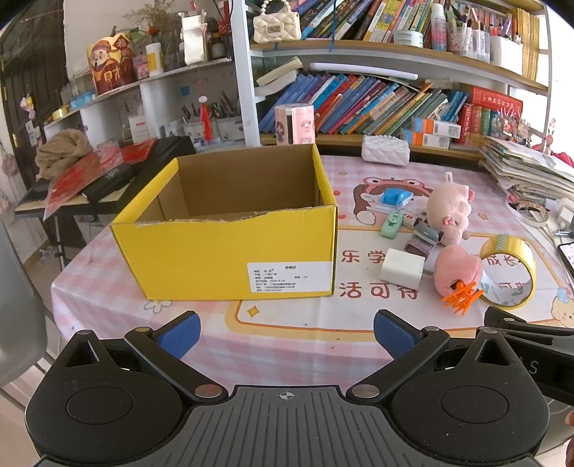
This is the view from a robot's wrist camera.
The scene depth at the point at [246, 290] is 0.300 metres.
The scene depth at the point at [458, 281] is 0.254 metres.
The scene depth at the point at [219, 104] is 0.858 metres.
The scene depth at the point at [94, 313] is 0.331 metres.
The scene depth at the point at [198, 126] is 0.881 metres.
The scene depth at the point at [139, 305] is 0.309 metres.
The camera sees the point at [331, 276] at a depth of 0.290 metres.
